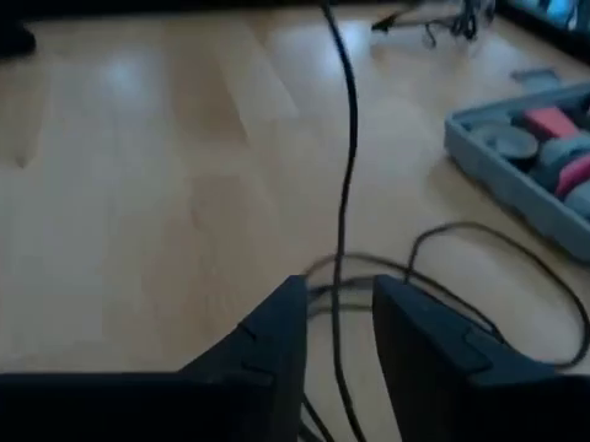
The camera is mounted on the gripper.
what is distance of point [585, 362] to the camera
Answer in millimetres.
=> About 158 millimetres.
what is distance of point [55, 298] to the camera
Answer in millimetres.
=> About 170 millimetres.
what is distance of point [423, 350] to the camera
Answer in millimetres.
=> About 71 millimetres.
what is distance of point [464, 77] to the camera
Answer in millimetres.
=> About 343 millimetres.
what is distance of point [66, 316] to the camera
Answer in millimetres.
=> About 165 millimetres.
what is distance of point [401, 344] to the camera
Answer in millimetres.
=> About 81 millimetres.
